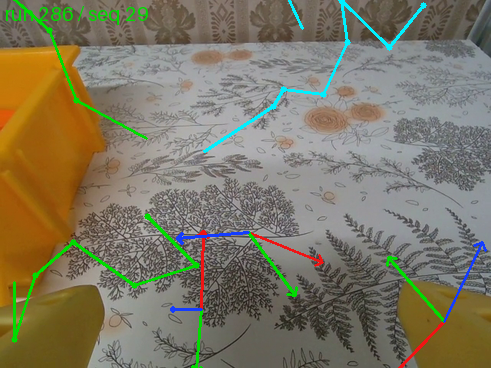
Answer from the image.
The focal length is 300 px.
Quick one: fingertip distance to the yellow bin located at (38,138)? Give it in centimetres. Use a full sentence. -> The separation between the fingertips and the yellow bin located at (38,138) measures 16.3 centimeters.
